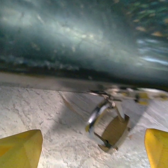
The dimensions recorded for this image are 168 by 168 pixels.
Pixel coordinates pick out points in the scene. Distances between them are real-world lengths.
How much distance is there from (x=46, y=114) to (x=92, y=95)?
4.0 cm

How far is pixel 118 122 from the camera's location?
0.102m

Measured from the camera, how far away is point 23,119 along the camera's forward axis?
4.07 inches

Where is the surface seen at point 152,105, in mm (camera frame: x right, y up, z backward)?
(69, -22, -134)

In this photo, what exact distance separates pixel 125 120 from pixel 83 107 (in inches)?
1.43

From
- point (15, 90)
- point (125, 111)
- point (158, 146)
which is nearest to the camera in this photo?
point (158, 146)

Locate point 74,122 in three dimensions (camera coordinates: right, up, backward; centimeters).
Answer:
(-0.8, -3.1, -11.3)

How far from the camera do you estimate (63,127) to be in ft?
0.361

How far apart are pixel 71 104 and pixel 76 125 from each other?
18mm

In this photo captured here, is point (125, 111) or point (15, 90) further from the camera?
point (125, 111)

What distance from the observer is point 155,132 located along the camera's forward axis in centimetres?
7.8

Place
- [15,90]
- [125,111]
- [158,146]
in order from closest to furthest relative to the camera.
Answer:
1. [158,146]
2. [15,90]
3. [125,111]

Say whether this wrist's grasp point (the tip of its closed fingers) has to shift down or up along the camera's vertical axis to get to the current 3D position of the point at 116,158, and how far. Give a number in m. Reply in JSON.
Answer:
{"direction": "down", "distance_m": 0.030}

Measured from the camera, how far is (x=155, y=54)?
36 millimetres

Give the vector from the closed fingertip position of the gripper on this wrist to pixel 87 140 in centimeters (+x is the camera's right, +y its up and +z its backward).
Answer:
(-0.3, -1.2, -2.1)

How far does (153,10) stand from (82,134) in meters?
0.101

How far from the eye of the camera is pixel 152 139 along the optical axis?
79 millimetres

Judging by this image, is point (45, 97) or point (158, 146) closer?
point (158, 146)

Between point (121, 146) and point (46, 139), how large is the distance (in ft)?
0.214

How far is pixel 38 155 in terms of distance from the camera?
9.0 centimetres

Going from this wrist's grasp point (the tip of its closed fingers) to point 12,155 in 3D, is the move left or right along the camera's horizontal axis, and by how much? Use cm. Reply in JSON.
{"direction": "left", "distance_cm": 3.7}

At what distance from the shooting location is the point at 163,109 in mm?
136

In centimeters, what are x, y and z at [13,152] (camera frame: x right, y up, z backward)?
(-3.2, -3.1, -6.4)

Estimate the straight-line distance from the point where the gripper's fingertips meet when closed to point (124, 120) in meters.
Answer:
0.027

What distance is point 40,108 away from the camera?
0.107m

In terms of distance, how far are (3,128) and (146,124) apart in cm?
12.2

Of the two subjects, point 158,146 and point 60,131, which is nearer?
point 158,146
